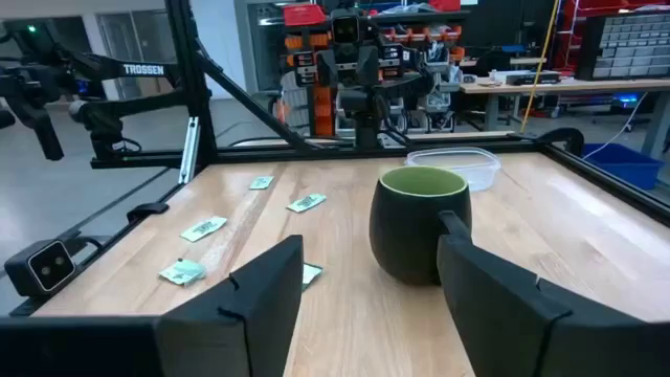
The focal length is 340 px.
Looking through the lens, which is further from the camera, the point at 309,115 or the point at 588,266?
the point at 309,115

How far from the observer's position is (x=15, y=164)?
3.745 metres

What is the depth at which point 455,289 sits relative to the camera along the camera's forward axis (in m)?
0.092

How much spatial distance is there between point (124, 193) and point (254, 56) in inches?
121.12

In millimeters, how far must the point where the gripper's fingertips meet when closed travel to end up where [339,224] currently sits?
367

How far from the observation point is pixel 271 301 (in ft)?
0.237

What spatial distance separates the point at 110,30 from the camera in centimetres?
491.1

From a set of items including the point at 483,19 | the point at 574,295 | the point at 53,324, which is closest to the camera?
the point at 53,324

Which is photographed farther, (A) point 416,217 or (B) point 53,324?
(A) point 416,217

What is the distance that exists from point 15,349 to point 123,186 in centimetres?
350.2

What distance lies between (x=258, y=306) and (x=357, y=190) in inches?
20.44

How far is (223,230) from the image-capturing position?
47.3 cm

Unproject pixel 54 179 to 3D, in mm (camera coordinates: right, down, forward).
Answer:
(-2753, -100, 3264)

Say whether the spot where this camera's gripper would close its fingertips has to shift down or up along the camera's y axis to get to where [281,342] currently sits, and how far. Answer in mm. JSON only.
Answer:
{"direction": "down", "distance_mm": 18}

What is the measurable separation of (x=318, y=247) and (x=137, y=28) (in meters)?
6.083

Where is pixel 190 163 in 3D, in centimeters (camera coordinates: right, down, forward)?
(-29.4, -5.2, 67.3)

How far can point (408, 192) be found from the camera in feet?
1.205

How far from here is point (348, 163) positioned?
0.711m

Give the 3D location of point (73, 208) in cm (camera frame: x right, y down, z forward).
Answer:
(-205.1, 14.9, 260.7)

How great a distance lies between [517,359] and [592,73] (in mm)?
2856

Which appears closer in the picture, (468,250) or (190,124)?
(468,250)

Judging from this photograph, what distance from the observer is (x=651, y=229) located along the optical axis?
0.417m

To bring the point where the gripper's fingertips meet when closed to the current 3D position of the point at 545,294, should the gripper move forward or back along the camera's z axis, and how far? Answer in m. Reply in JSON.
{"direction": "back", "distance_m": 0.043}

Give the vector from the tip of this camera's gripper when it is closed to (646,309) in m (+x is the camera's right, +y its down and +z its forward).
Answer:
(0.267, 0.089, 0.191)

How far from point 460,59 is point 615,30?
96.0 centimetres

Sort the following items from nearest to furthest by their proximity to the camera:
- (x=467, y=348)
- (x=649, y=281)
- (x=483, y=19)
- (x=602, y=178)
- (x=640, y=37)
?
(x=467, y=348), (x=649, y=281), (x=602, y=178), (x=640, y=37), (x=483, y=19)

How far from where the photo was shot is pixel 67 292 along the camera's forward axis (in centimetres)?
36.5
